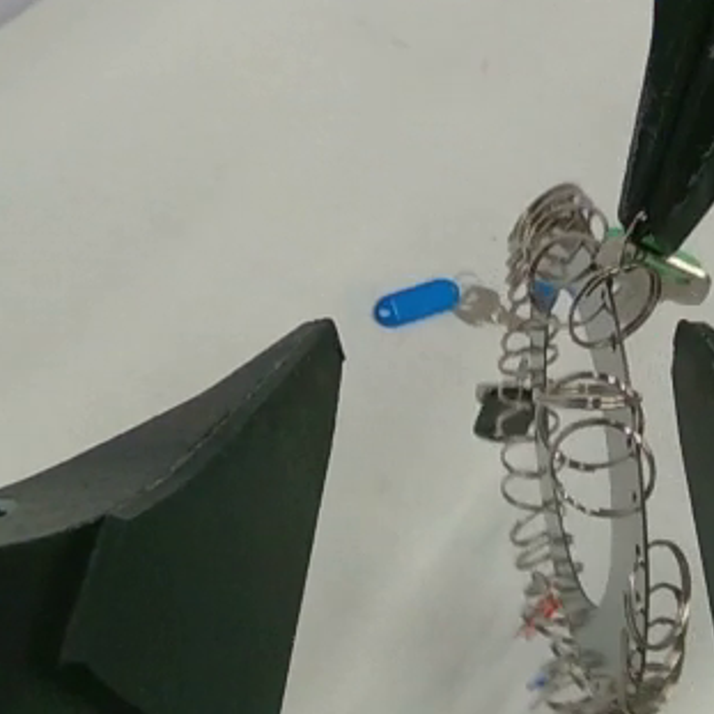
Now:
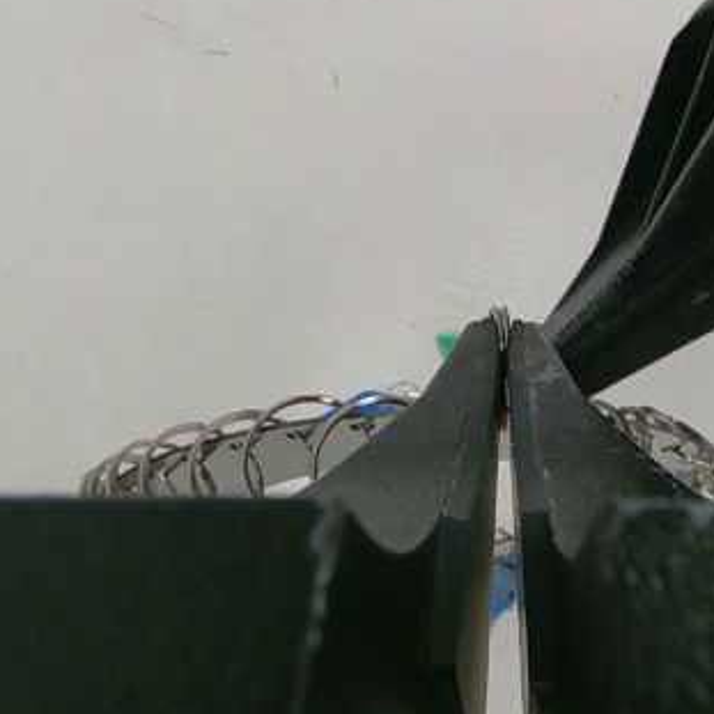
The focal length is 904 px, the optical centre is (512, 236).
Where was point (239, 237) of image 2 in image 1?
[375, 171]
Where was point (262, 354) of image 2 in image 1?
[367, 250]
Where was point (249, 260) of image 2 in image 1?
[377, 187]
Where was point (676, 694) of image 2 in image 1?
on the gripper
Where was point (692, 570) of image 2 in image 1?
on the gripper
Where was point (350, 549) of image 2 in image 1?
on the gripper
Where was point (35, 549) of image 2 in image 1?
on the gripper
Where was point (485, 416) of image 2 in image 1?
on the gripper
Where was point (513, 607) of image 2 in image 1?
on the gripper
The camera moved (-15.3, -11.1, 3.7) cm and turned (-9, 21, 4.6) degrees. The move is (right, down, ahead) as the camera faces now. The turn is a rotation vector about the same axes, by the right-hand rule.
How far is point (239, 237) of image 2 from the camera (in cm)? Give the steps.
In image 1: (375, 171)
Lens distortion: small
With the camera's turn undone = (375, 171) rotated by (9, -21, -4.6) degrees = (-23, 32)
Parallax in x = -23 − 239 = -262 px
Pixels from centre = -23 − 512 = -535 px
Depth = (focal length × move right − pixels from centre × move ahead) ÷ parallax = (904 × (-15.3) − (-535) × 3.7) ÷ (-262) = (-13831.2 − (-1979.5)) ÷ (-262) = -11851.7 ÷ (-262) = 45.2 cm
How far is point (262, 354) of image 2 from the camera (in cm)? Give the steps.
In image 1: (367, 250)
Lens distortion: small
With the camera's turn undone = (367, 250) rotated by (9, -21, -4.6) degrees = (-20, 126)
Parallax in x = -20 − 262 = -282 px
Pixels from centre = -20 − 512 = -532 px
Depth = (focal length × move right − pixels from centre × move ahead) ÷ parallax = (904 × (-15.3) − (-532) × 3.7) ÷ (-282) = (-13831.2 − (-1968.4)) ÷ (-282) = -11862.8 ÷ (-282) = 42.1 cm
